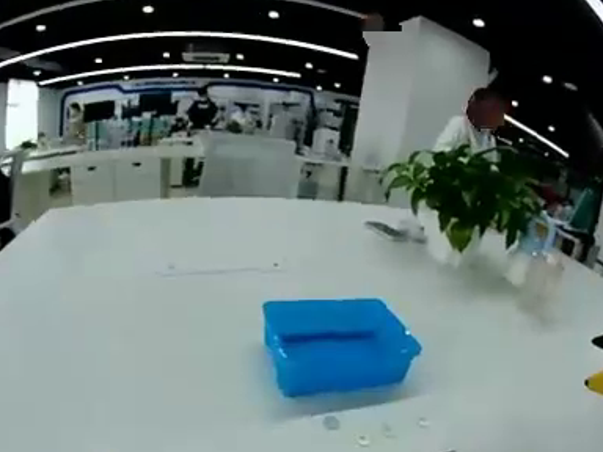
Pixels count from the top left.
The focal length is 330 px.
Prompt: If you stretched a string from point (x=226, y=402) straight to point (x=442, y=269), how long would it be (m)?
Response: Close to 0.616 meters.

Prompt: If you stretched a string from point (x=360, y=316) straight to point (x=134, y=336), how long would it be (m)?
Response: Close to 0.314 meters.

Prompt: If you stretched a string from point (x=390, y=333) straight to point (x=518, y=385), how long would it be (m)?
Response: Close to 0.221 meters.

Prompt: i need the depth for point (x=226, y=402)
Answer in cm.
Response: It's 30.3 centimeters away.

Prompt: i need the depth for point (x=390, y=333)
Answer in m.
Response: Somewhere near 0.408 meters.

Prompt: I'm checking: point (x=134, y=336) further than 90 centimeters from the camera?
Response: No

